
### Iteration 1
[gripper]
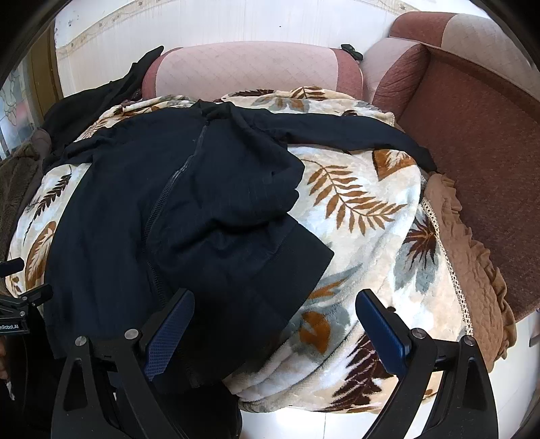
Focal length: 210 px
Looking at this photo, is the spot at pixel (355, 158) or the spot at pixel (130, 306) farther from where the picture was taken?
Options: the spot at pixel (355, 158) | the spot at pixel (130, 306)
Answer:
the spot at pixel (355, 158)

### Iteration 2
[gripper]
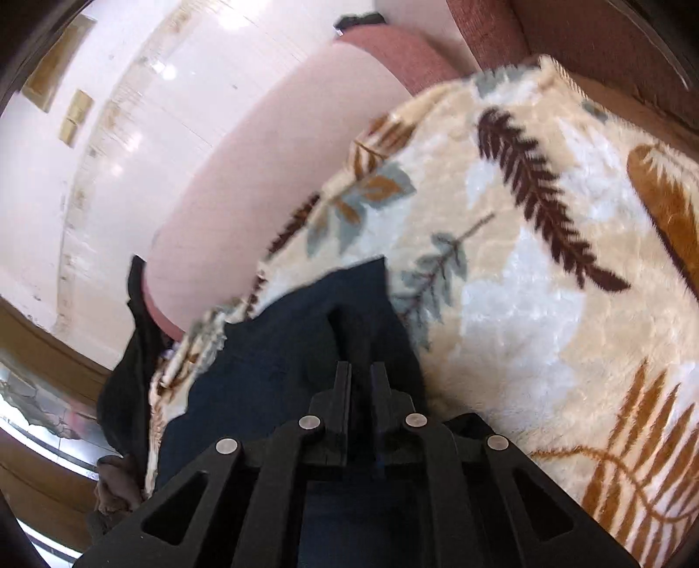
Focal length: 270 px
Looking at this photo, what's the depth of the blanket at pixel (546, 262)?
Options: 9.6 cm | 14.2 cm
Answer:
14.2 cm
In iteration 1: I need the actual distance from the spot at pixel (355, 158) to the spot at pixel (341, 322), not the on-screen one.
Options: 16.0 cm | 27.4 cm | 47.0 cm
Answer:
27.4 cm
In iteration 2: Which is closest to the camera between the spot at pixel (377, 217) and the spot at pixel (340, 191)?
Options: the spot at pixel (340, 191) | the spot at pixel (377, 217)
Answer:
the spot at pixel (377, 217)

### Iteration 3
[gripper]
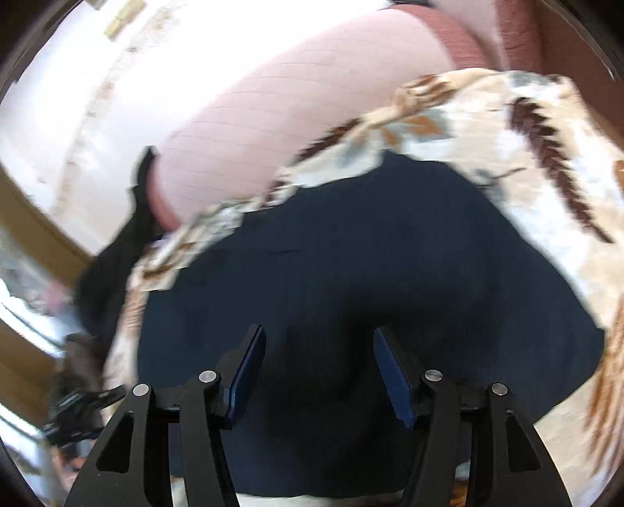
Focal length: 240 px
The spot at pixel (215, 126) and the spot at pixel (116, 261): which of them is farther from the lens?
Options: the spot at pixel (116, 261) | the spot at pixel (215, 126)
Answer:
the spot at pixel (116, 261)
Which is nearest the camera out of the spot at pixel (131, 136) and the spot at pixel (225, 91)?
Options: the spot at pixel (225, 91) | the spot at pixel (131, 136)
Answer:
the spot at pixel (225, 91)
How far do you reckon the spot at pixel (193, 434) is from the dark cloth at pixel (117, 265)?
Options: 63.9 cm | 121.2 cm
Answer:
63.9 cm
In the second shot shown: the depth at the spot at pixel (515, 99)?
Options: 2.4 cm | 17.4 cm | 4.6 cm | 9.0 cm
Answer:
17.4 cm
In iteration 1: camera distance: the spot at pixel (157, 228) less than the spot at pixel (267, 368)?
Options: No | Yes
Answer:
No
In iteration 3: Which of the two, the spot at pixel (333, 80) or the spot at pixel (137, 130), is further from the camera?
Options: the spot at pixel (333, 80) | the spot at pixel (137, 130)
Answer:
the spot at pixel (137, 130)
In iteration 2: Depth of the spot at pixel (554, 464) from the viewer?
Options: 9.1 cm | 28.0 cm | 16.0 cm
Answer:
9.1 cm
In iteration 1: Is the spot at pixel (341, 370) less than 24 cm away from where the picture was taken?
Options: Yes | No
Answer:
Yes
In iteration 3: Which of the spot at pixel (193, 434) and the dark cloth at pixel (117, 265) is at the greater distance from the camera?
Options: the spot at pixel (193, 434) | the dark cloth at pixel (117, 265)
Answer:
the dark cloth at pixel (117, 265)
